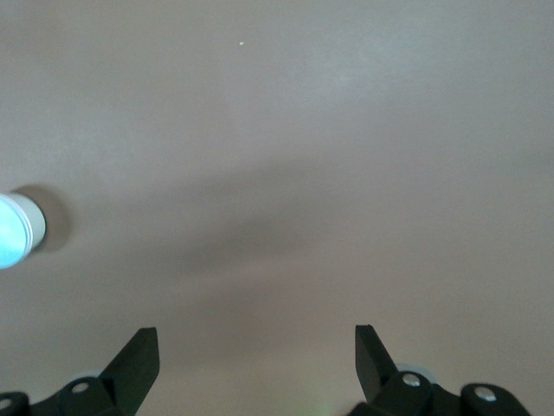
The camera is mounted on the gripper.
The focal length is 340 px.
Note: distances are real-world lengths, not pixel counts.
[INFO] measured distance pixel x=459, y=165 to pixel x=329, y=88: 8.7 in.
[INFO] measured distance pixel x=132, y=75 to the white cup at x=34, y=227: 11.5 in.
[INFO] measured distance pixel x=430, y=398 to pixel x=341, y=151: 16.8 in.
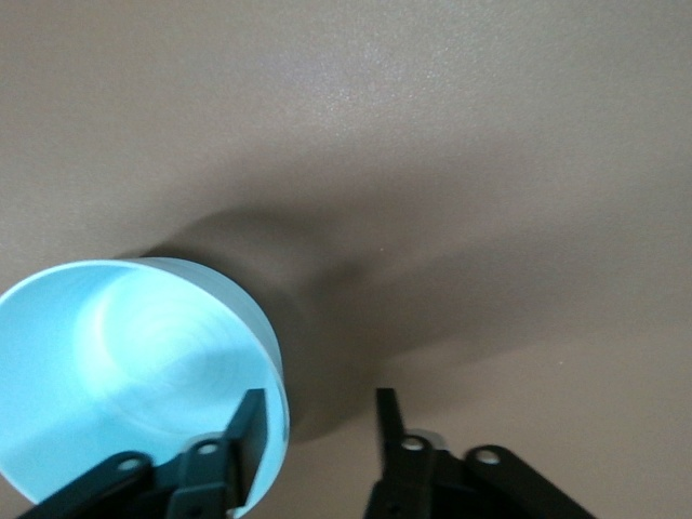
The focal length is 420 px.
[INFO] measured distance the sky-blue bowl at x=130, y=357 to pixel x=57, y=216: 2.8 in.
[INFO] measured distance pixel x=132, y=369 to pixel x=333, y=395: 3.8 in.
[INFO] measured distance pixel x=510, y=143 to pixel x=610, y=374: 4.6 in.
